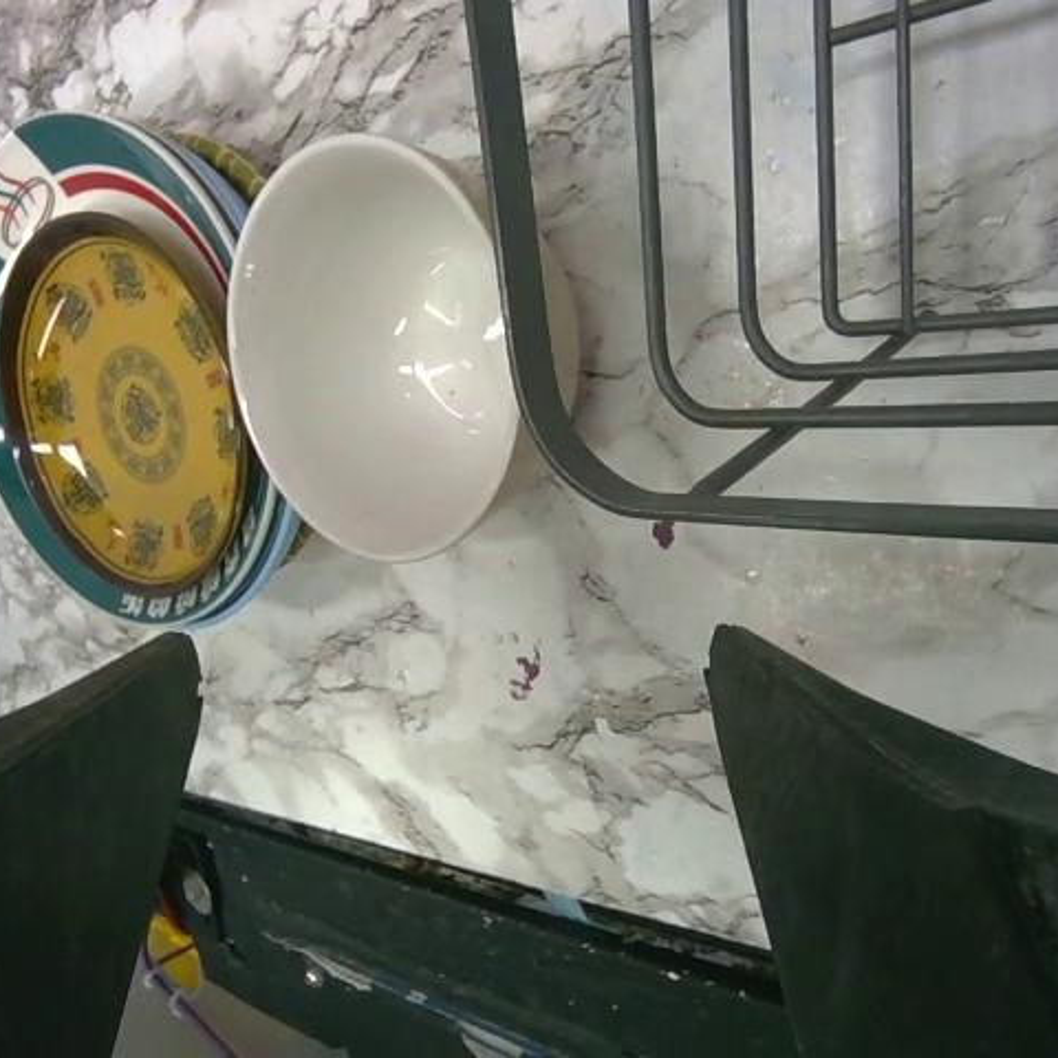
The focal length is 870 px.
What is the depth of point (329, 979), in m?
0.454
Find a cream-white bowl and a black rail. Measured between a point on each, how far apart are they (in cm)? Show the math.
Cream-white bowl: pixel (373, 342), depth: about 28.8 cm
Black rail: pixel (439, 882), depth: about 38.0 cm
Gap in the image plane: about 21.8 cm
Depth gap = 38.0 - 28.8 = 9.2 cm
Total distance = sqrt(gap in the image plane^2 + depth gap^2) = sqrt(21.8^2 + 9.2^2) = 23.7 cm
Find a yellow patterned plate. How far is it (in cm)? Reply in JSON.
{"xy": [128, 408], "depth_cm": 35.3}
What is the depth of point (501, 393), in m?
0.282
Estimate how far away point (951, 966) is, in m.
0.070
